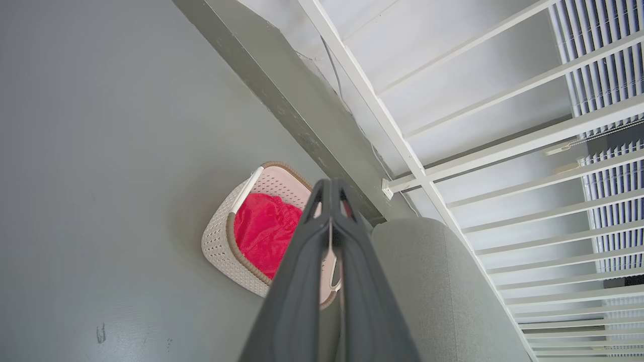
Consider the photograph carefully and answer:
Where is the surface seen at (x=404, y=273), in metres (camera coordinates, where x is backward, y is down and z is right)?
(-0.599, 0.252, 0.206)

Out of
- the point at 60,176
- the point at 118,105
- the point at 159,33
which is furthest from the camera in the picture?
the point at 159,33

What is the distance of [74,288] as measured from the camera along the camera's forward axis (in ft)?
1.049

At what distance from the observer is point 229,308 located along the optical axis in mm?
467

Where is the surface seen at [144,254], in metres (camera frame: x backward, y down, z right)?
(-0.397, 0.137, -0.292)

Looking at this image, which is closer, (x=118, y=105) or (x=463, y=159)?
(x=118, y=105)

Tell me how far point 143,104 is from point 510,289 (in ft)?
5.969

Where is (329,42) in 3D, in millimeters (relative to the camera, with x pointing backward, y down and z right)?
(-715, -378, 26)

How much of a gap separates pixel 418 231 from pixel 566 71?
0.573m

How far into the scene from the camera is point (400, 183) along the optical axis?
1.016 meters

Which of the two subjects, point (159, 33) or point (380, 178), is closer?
point (159, 33)

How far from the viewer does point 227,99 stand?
2.117 ft

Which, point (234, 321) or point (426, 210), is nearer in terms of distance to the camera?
point (234, 321)

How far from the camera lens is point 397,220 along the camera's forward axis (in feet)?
2.493

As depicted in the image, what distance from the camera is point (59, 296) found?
304mm

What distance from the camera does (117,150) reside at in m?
0.417

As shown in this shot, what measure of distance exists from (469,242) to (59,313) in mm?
1390

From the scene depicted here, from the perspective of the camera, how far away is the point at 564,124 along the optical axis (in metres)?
0.718

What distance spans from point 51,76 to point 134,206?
248 mm

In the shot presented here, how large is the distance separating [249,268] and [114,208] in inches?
9.53

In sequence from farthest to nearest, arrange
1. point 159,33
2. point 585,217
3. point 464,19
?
point 585,217 > point 464,19 > point 159,33

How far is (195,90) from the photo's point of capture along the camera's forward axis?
58.0cm

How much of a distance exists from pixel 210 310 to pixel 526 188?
3.583 ft
